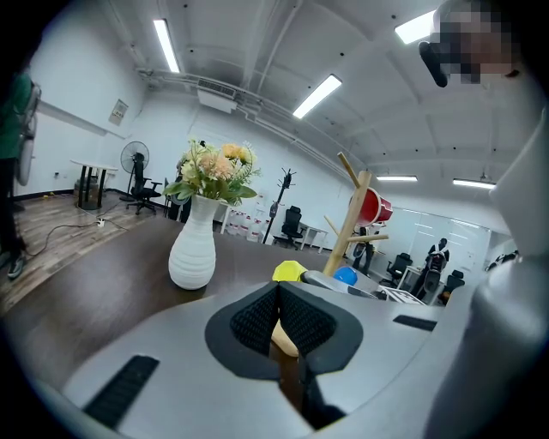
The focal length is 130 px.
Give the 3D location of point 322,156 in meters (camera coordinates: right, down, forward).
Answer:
(1.266, -1.657, 3.218)

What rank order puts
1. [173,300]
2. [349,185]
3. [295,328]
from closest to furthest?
[295,328] < [173,300] < [349,185]

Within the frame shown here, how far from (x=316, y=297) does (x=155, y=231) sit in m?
0.569

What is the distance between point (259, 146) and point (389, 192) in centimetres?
464.0

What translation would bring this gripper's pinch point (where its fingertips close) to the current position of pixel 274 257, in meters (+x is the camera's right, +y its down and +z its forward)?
(-0.010, 0.132, 0.472)

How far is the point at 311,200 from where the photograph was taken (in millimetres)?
3855

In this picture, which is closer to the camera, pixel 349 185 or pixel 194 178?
pixel 194 178

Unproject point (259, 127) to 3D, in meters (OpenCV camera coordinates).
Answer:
(-0.421, -2.402, 3.032)

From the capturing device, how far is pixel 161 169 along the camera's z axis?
2.418 m

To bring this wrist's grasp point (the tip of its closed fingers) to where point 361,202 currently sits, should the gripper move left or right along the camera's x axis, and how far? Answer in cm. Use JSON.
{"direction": "right", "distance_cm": 13.8}

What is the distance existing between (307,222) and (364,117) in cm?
321.9

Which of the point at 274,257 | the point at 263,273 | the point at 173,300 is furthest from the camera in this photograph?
the point at 274,257

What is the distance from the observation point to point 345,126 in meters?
2.817

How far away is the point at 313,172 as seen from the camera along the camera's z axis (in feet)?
12.277

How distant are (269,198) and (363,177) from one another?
3258 mm

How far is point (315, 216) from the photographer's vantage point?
3.987m

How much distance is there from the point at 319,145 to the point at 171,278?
4.322 metres

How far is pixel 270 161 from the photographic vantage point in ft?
10.766

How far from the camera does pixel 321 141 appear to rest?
350.2 centimetres

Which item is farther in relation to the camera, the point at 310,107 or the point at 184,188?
the point at 310,107

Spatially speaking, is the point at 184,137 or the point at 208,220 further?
the point at 184,137

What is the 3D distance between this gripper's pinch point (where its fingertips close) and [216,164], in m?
0.187

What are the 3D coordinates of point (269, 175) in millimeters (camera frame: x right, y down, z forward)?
(-147, -1115, 3326)

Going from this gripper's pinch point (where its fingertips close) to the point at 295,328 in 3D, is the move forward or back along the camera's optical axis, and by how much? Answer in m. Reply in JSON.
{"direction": "back", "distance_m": 0.037}

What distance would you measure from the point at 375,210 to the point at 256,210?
3.132 metres

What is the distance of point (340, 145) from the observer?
2744 mm

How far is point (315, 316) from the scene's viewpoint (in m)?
0.065
